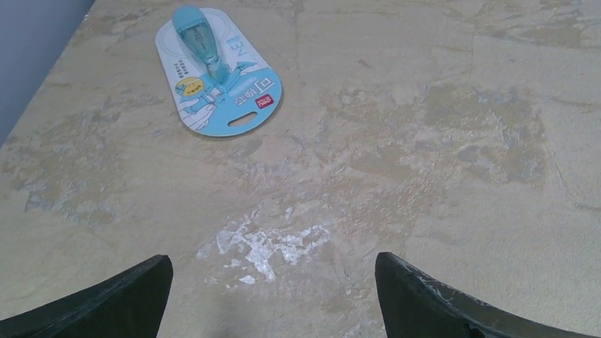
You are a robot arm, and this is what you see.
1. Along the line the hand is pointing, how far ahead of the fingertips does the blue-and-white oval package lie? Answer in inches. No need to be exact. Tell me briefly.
Approximately 6 inches.
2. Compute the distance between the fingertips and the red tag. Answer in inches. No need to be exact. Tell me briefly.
roughly 6 inches
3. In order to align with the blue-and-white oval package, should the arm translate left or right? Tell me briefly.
Left, as far as I can tell.
